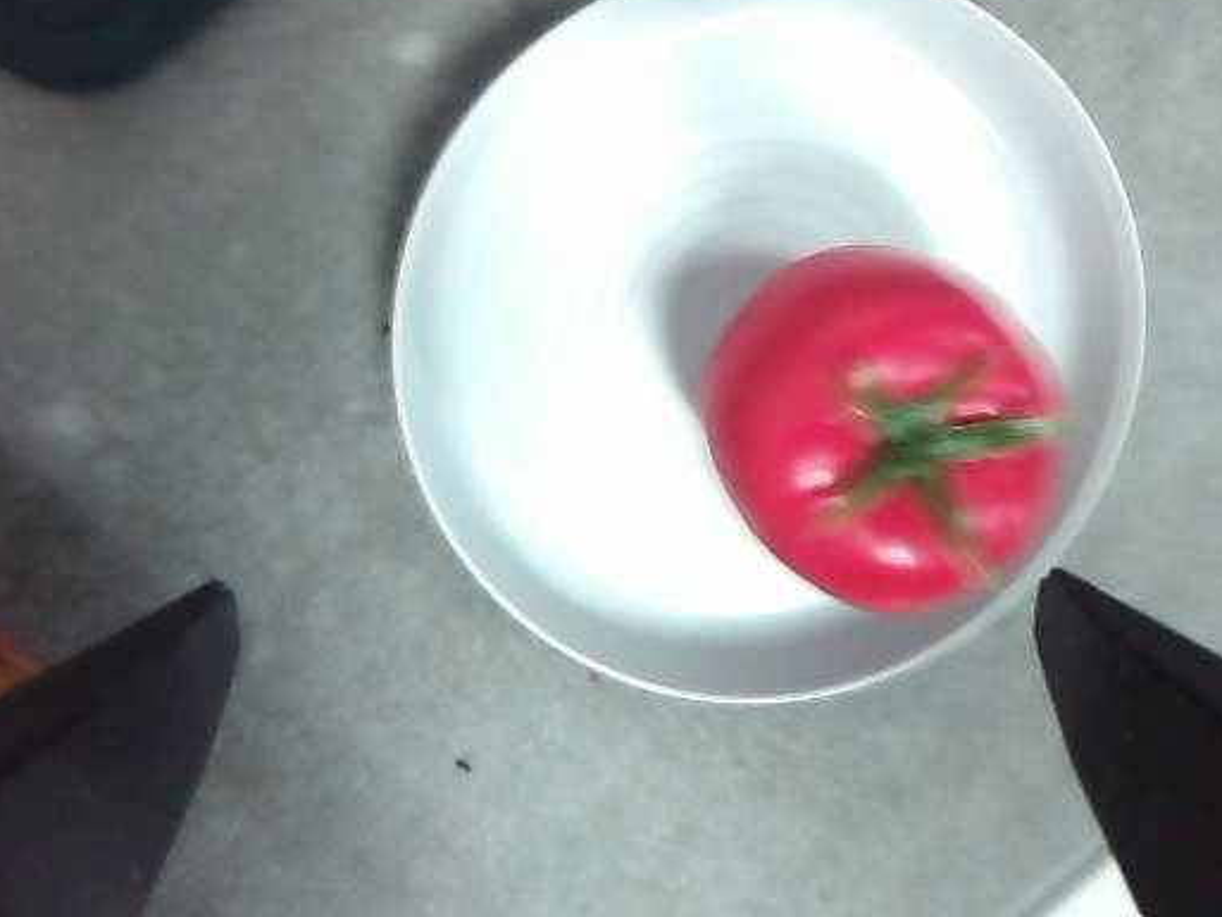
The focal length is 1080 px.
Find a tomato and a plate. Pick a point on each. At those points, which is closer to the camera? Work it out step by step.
Tomato: at (880, 406), depth ~ 22.4 cm
Plate: at (749, 113), depth ~ 27.1 cm
Comparison: 22.4 < 27.1
Answer: tomato
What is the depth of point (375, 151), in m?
0.268
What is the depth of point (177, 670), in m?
0.108
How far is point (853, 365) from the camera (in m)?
0.224
